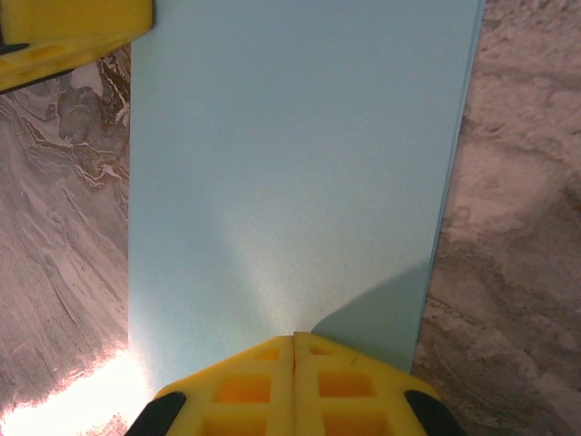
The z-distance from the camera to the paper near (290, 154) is 8.5 cm.
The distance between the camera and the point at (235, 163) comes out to 9.5 cm.
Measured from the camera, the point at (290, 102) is 8.3 cm away.
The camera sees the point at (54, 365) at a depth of 19.4 cm.
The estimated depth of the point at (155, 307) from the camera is 12.9 cm.
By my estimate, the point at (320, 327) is 9.0 cm from the camera.
